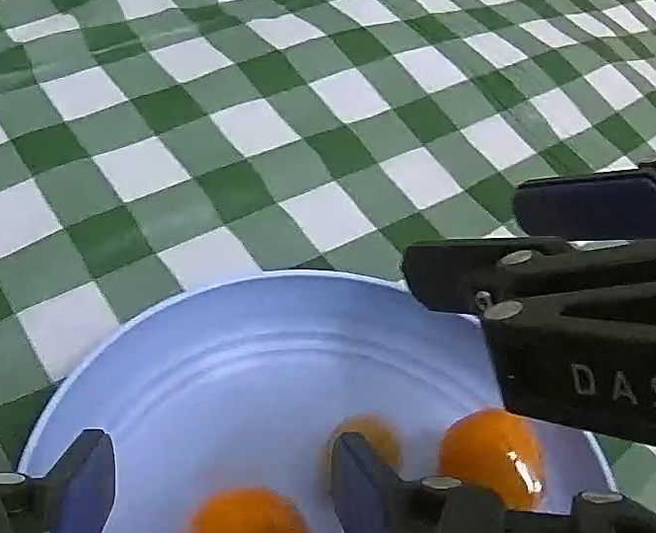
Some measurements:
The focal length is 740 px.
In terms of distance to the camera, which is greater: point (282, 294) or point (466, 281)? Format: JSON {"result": "point (282, 294)"}
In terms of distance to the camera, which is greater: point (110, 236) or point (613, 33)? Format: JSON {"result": "point (613, 33)"}
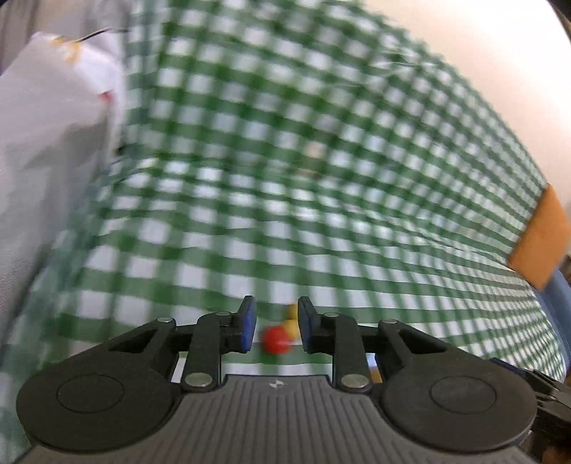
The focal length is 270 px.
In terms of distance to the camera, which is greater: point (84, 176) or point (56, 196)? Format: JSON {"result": "point (84, 176)"}
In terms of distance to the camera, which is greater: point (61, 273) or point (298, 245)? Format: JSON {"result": "point (298, 245)"}
